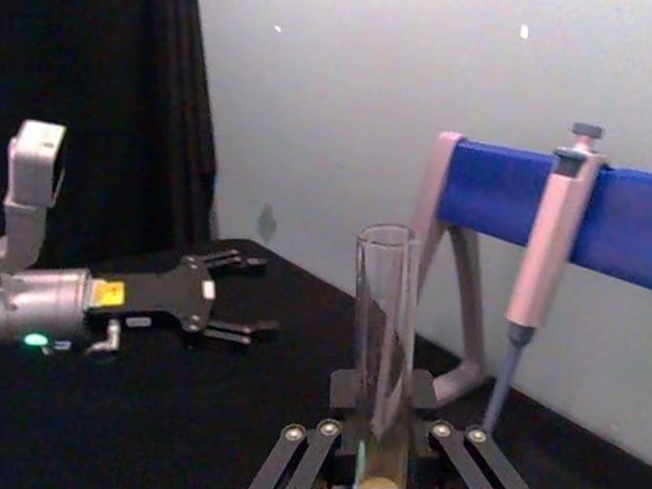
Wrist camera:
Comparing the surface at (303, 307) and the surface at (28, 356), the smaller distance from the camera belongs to the surface at (28, 356).
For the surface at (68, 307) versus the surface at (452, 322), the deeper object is the surface at (452, 322).
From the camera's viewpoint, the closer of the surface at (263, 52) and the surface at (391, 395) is the surface at (391, 395).
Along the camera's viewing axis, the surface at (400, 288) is 12.3 cm out.
